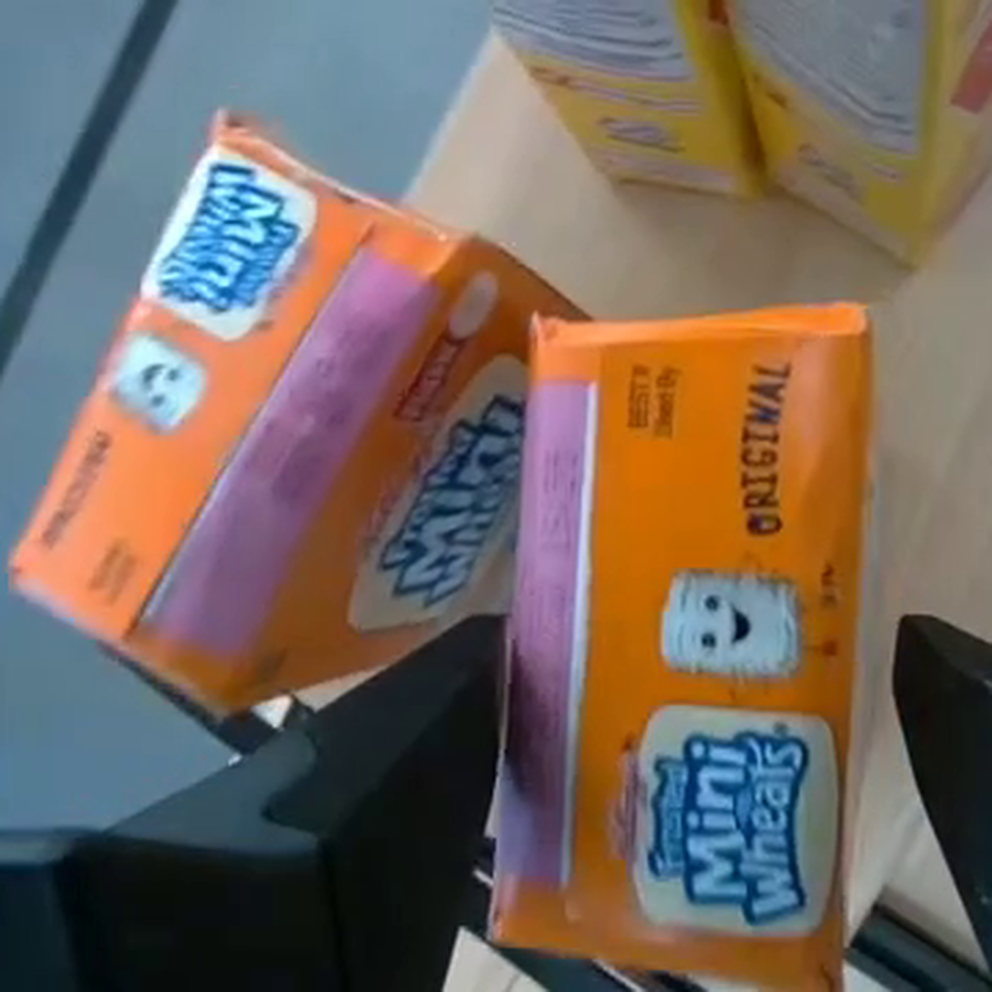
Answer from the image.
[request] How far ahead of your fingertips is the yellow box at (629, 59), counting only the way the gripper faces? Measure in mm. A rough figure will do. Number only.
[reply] 77
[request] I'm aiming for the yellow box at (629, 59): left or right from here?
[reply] left
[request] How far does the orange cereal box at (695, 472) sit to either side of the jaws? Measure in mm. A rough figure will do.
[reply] left by 3
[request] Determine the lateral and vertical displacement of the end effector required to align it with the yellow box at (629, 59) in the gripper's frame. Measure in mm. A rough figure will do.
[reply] left by 11; up by 75
